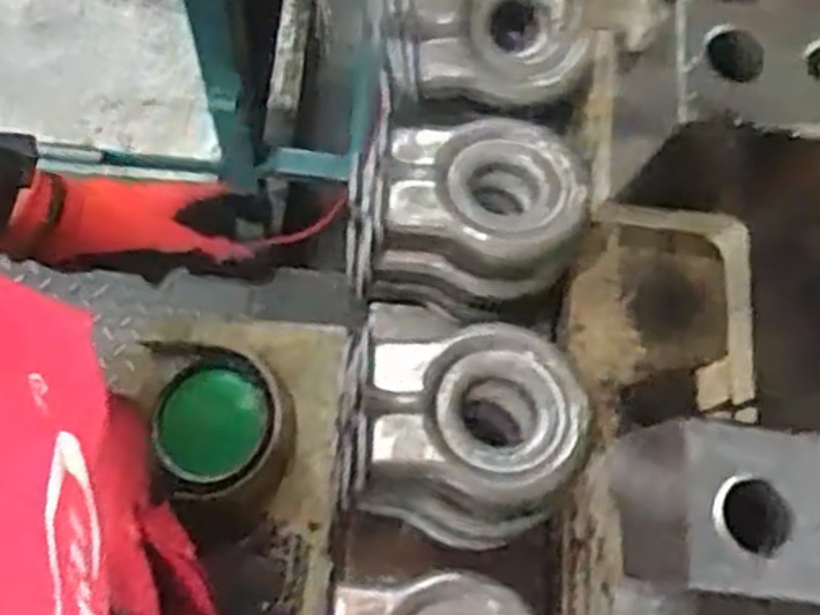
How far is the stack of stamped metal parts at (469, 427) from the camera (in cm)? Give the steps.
Edge pixels: (475, 323), (474, 551)
Actual size ≈ 12.3 cm
Size in the image = √((475 - 474)² + (551 - 323)²) = 228 px
Focal length ≈ 990 px
Depth = focal length · actual size / size in the image = 990 · 12.3 / 228 = 53.4 cm
